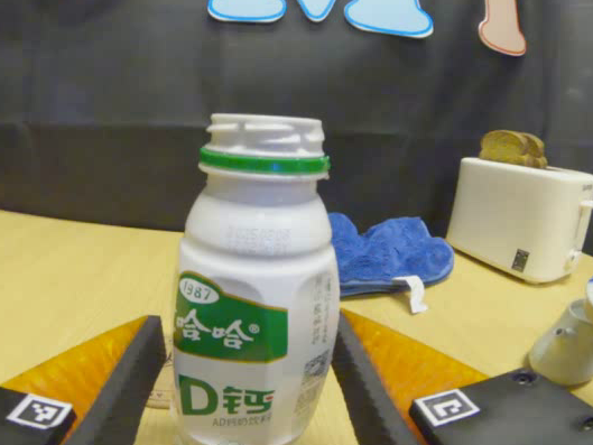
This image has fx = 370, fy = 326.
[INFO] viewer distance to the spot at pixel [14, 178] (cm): 48.8
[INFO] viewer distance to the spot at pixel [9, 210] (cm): 51.7
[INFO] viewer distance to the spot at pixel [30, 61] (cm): 41.6
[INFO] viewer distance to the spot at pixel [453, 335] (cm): 32.0
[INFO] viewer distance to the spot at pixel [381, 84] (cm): 53.3
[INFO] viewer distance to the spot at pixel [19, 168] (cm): 48.2
